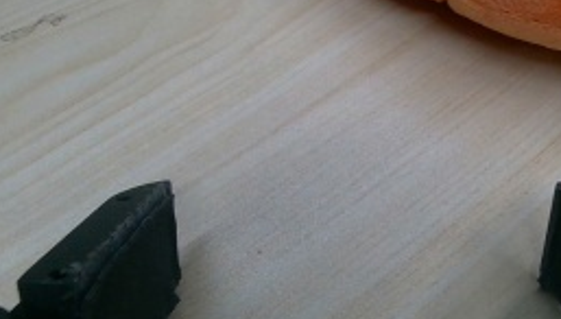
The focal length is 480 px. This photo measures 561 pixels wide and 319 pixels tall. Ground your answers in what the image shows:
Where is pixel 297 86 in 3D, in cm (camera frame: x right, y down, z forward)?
(0.5, -2.0, 13.2)

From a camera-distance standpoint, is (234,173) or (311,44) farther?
(311,44)

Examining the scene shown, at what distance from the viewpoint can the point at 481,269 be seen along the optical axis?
10.2cm

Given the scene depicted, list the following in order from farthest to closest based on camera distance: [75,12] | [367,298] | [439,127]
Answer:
1. [75,12]
2. [439,127]
3. [367,298]

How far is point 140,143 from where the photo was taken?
0.413 feet

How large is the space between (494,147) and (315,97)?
0.05 m

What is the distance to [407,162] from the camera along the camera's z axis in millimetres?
117

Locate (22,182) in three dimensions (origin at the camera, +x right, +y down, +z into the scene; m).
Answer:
(-0.063, 0.006, 0.122)

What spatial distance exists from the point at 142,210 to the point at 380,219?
55 millimetres

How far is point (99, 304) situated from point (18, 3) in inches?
4.99

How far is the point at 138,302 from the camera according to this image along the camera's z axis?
0.251ft

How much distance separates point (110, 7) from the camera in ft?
0.50

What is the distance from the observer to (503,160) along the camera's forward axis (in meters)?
0.12

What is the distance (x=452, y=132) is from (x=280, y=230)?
0.170 ft

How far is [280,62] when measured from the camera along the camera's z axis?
136 mm

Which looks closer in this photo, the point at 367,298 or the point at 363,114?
the point at 367,298

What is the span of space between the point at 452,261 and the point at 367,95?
50 mm

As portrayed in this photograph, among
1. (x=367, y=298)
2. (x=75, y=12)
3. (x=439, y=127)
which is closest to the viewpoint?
(x=367, y=298)

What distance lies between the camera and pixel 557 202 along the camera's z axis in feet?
0.27

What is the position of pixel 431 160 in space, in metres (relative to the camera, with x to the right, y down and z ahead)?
(0.038, 0.000, 0.117)

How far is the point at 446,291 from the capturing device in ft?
0.33

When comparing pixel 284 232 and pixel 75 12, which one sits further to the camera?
pixel 75 12

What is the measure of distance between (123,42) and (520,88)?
0.11m
